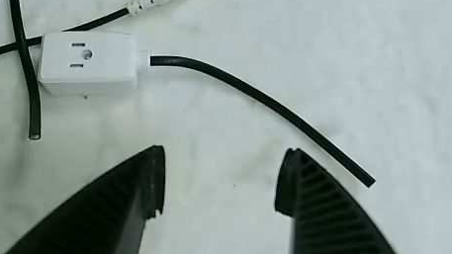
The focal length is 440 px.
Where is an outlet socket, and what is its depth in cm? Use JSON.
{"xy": [89, 62], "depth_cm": 22.1}
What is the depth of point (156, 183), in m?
0.129
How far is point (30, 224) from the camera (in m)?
0.213
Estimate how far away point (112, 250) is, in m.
0.093
